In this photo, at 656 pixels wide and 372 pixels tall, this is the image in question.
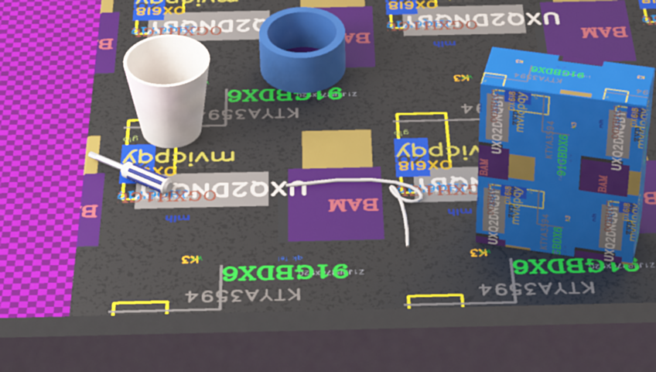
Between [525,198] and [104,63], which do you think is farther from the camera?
[104,63]

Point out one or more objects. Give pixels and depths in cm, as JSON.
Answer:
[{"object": "box", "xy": [562, 154], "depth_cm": 222.0}]

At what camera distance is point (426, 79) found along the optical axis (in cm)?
252.8

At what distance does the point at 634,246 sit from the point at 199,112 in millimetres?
483

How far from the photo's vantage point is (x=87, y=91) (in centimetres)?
365.1

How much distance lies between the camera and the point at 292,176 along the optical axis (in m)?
2.40

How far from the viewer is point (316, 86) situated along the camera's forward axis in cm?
250.9

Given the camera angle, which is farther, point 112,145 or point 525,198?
point 112,145

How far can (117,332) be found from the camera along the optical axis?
5.236 feet

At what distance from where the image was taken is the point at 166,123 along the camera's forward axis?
2415 mm

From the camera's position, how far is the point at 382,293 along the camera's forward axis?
226.3 centimetres

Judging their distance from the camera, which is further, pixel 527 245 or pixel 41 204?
pixel 41 204

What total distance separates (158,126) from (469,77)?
35.6 centimetres

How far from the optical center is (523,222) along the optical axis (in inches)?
90.00

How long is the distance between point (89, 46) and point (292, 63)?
1307 mm

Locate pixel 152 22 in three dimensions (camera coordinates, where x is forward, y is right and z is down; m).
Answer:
(2.619, -0.199, -0.186)

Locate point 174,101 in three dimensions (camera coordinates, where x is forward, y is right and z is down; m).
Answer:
(2.392, -0.159, -0.087)

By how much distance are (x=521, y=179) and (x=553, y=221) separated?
5.9 centimetres
